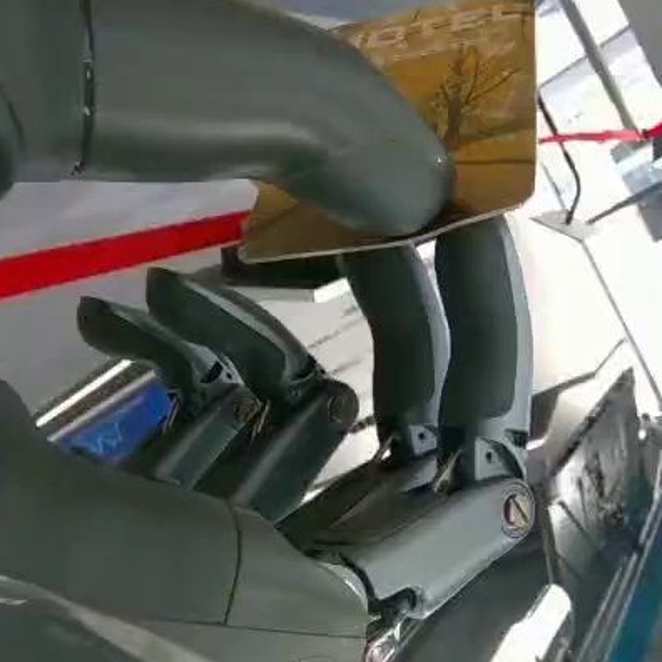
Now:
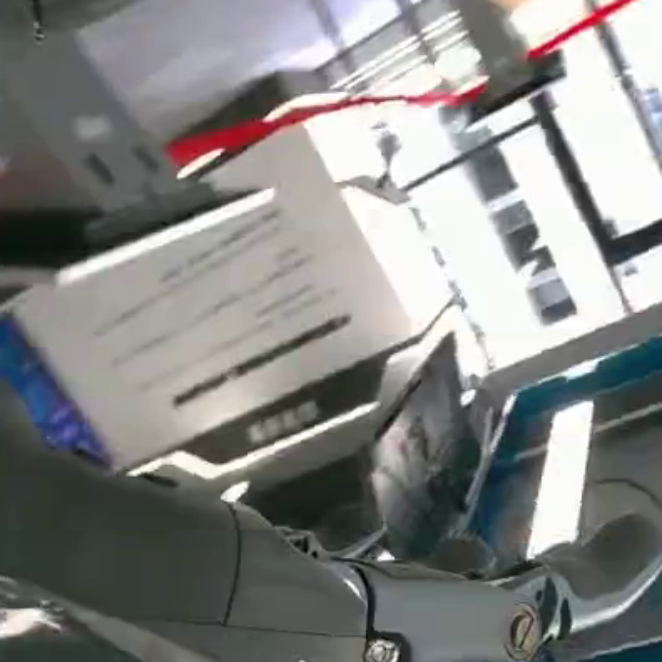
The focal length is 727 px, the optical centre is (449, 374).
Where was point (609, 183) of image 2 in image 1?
out of view
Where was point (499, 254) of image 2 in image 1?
out of view
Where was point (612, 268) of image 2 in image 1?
out of view
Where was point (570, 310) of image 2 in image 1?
out of view
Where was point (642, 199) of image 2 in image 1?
out of view
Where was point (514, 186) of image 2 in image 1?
out of view
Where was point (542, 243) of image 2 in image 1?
out of view
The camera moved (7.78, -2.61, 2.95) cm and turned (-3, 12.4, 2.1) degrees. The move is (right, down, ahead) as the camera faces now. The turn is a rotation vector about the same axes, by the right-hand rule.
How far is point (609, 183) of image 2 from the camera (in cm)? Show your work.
Match in image 1: out of view, so can't triangulate
Depth by eye ≈ 484.5 cm
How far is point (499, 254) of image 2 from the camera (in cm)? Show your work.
Match in image 1: out of view, so can't triangulate
Depth by eye ≈ 514.4 cm
